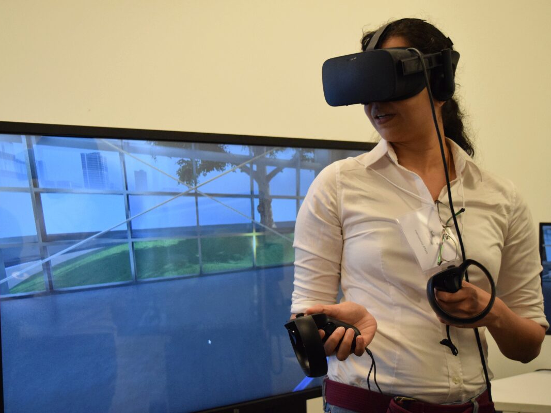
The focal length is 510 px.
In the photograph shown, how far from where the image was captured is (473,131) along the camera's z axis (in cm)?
236

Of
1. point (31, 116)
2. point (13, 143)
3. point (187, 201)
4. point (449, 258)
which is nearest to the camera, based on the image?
point (449, 258)

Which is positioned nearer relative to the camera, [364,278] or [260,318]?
[364,278]

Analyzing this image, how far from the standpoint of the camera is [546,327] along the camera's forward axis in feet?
3.33

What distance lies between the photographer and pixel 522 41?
241 centimetres

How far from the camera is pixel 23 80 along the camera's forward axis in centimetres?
182

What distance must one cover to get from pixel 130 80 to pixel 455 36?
1.49 m

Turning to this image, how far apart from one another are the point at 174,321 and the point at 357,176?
0.76m

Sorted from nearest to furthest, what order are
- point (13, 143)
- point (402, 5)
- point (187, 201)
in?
point (13, 143), point (187, 201), point (402, 5)

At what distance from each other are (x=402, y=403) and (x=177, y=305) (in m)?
0.78

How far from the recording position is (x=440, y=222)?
90 cm

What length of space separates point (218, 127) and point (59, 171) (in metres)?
0.82

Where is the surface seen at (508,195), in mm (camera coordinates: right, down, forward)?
(447, -20, 981)

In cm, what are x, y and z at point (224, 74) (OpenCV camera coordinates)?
(-20, -53, 203)

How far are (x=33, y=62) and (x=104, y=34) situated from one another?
10.6 inches

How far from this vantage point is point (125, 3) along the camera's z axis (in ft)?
6.25

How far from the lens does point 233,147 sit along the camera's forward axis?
1.52 meters

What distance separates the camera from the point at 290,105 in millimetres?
2140

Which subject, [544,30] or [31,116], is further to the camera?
[544,30]

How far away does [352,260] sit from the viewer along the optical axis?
916mm

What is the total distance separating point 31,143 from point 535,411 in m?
1.71

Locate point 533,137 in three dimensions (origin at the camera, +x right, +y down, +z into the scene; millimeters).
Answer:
(1223, -327, 2428)

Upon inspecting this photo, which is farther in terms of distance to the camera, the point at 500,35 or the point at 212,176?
the point at 500,35
